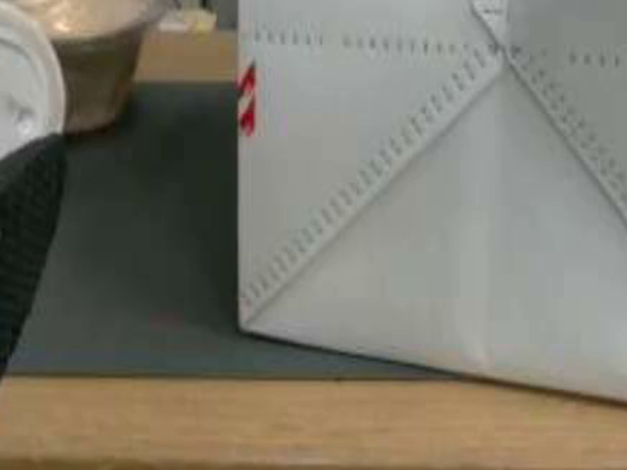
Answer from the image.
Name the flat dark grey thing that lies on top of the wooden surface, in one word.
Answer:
mat
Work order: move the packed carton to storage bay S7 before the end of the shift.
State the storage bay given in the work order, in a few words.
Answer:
Bay S7
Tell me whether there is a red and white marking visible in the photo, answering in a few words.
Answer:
Yes, there is.
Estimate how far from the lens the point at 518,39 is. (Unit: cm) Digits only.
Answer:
22.4
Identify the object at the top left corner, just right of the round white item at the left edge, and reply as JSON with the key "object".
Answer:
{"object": "container"}
